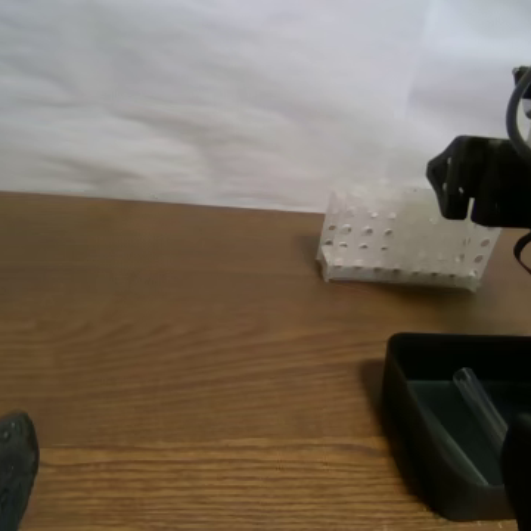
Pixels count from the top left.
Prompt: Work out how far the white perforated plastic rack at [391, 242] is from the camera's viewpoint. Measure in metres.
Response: 0.490

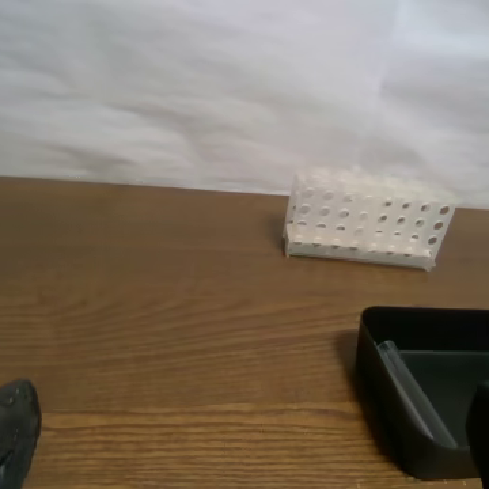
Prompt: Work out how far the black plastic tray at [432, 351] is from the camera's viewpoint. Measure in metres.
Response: 0.389

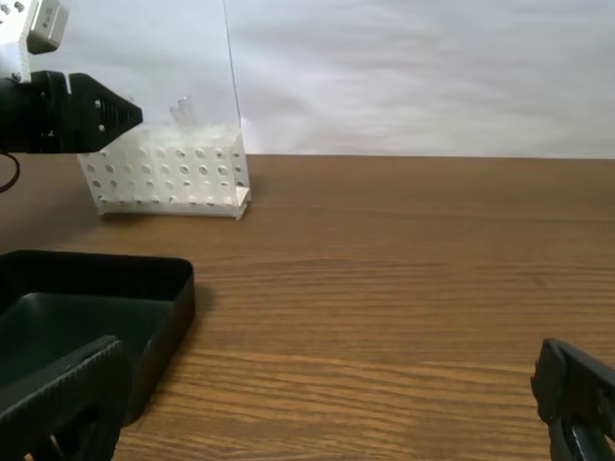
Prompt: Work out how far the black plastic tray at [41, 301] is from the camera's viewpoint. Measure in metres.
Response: 0.368

